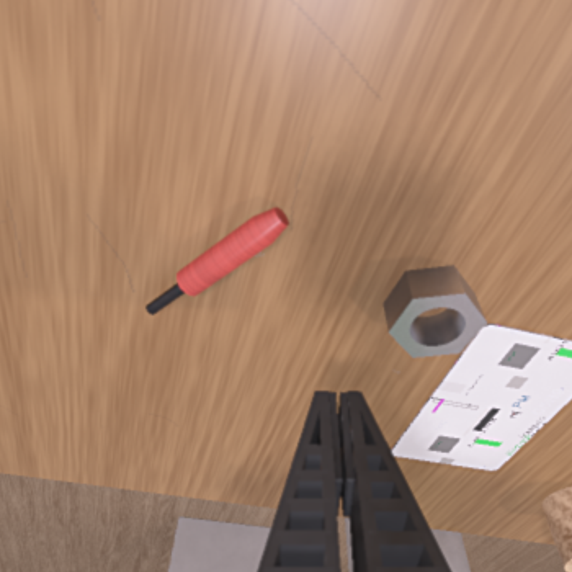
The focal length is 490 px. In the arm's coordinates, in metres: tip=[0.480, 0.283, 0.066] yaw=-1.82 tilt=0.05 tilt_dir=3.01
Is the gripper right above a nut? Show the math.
Nut: at (433, 327)
Spot straight below the gripper: (329, 311)
Offset right in the picture ~ 0.033 m
Offset up in the picture ~ -0.002 m
Picture right, in the arm's axes = (cos(yaw), sin(yaw)) = (cos(-1.82), sin(-1.82)) = (-0.247, -0.969)
Picture up, in the arm's axes = (-sin(yaw), cos(yaw)) = (0.969, -0.247)
Move = offset right * picture right + offset up * picture up = 0.033 * (-0.247, -0.969) + (-0.002) * (0.969, -0.247) = (-0.010, -0.031) m
Goal = tip + move = (0.480, 0.283) + (-0.010, -0.031) = (0.470, 0.252) m
Length of the move = sqrt((-0.010)**2 + (-0.031)**2) = 0.033 m
Lined up (within 0.02 m)? 0.033 >= 0.02, so no
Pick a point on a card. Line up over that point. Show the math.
Card: at (499, 396)
Spot straight below the gripper: (329, 311)
Offset right in the picture ~ 0.068 m
Offset up in the picture ~ -0.045 m
Picture right, in the arm's axes = (cos(yaw), sin(yaw)) = (cos(-1.82), sin(-1.82)) = (-0.247, -0.969)
Picture up, in the arm's axes = (-sin(yaw), cos(yaw)) = (0.969, -0.247)
Move = offset right * picture right + offset up * picture up = 0.068 * (-0.247, -0.969) + (-0.045) * (0.969, -0.247) = (-0.060, -0.055) m
Goal = tip + move = (0.480, 0.283) + (-0.060, -0.055) = (0.420, 0.228) m
Length of the move = sqrt((-0.060)**2 + (-0.055)**2) = 0.081 m
Lined up to begin with (within 0.02 m)? 0.081 >= 0.02, so no
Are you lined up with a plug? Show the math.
Plug: at (224, 257)
Spot straight below the gripper: (329, 311)
Offset right in the picture ~ -0.031 m
Offset up in the picture ~ 0.029 m
Picture right, in the arm's axes = (cos(yaw), sin(yaw)) = (cos(-1.82), sin(-1.82)) = (-0.247, -0.969)
Picture up, in the arm's axes = (-sin(yaw), cos(yaw)) = (0.969, -0.247)
Move = offset right * picture right + offset up * picture up = -0.031 * (-0.247, -0.969) + 0.029 * (0.969, -0.247) = (0.036, 0.023) m
Goal = tip + move = (0.480, 0.283) + (0.036, 0.023) = (0.516, 0.306) m
Length of the move = sqrt(0.036**2 + 0.023**2) = 0.043 m
Lined up (within 0.02 m)? 0.043 >= 0.02, so no
